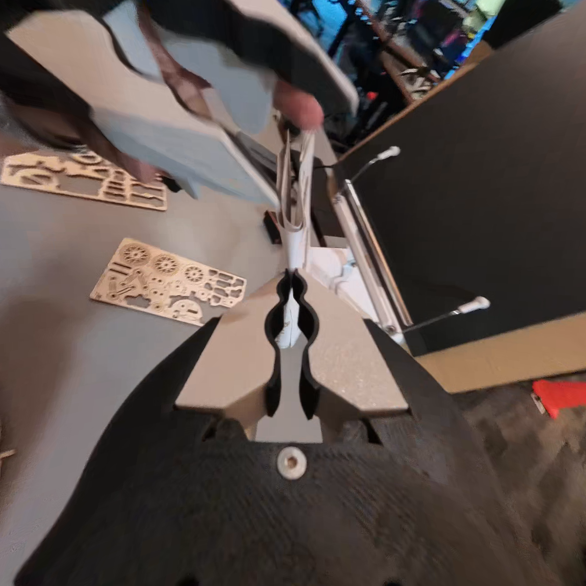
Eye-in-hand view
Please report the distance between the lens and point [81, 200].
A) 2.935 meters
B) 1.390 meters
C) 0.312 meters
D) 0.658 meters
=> C
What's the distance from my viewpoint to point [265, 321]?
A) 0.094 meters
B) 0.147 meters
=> A
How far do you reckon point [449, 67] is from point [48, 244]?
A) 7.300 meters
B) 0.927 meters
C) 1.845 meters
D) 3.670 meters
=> D
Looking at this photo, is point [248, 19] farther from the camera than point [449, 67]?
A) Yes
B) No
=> B
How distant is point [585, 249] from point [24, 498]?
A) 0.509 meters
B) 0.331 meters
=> A
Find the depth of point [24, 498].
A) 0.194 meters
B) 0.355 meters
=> A
